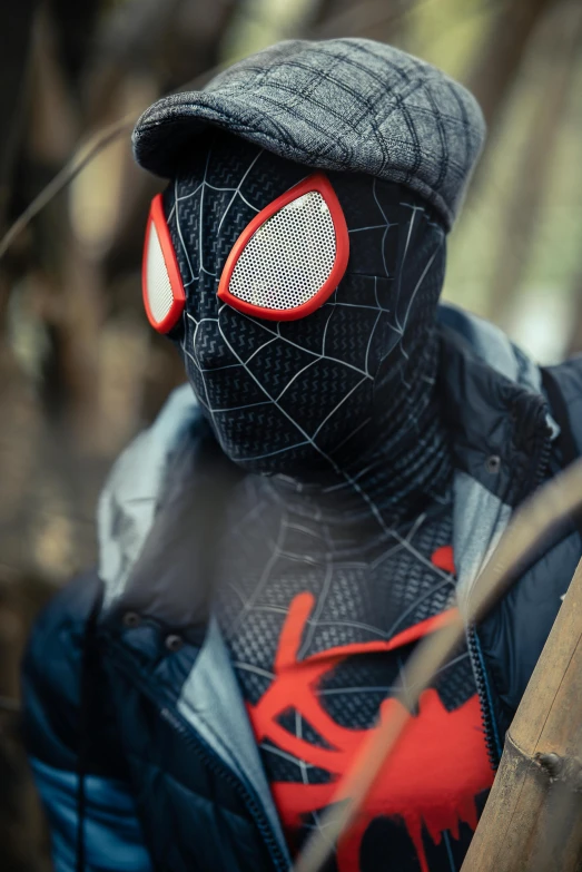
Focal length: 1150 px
would the black spider-man mask be more than 40cm across
Write 1 for yes and 0 for no.

0

How wide is the white mesh eye lens at [288, 254] where the fingers would close on it? Give it in centimetres. Leave out the unit.

6.4

What's the range from the camera to the black spider-man mask? Give it in centimetres. Leave out the unit.

72.1

